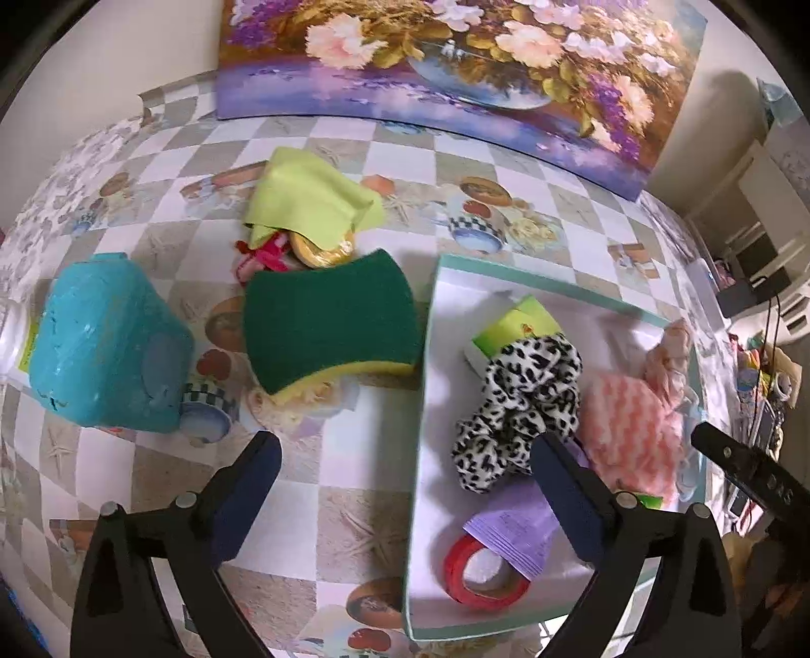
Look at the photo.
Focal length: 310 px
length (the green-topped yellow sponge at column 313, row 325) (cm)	9.7
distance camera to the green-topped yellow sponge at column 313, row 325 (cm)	16.5
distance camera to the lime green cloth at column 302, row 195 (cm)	18.3
